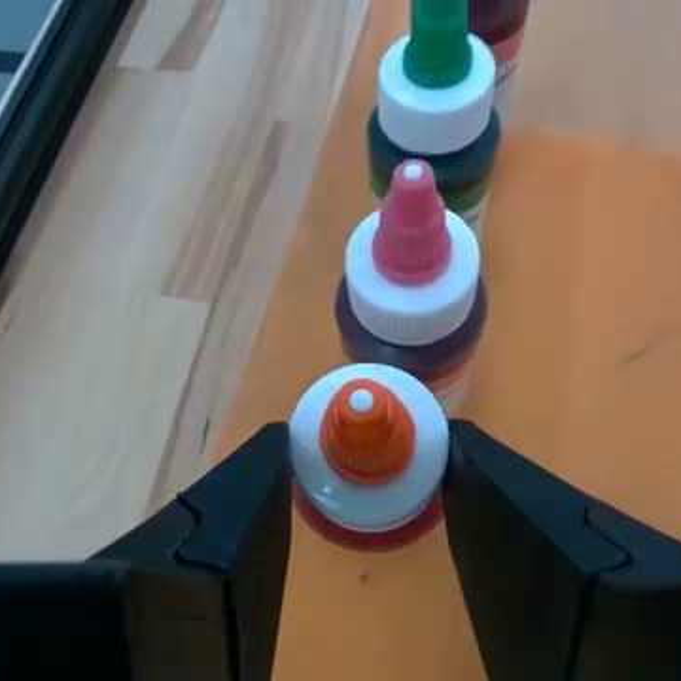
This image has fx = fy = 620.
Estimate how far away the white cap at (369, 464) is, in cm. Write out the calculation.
Physical size ≈ 2.7 cm
Endpoints: (369, 364), (369, 532)
Apparent size = 532 − 364 = 168 px
Depth = focal length × physical size / apparent size = 620 × 2.7 / 168 = 10.0 cm
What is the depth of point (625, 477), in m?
0.190
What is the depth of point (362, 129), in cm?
25.7
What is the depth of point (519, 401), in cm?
20.3
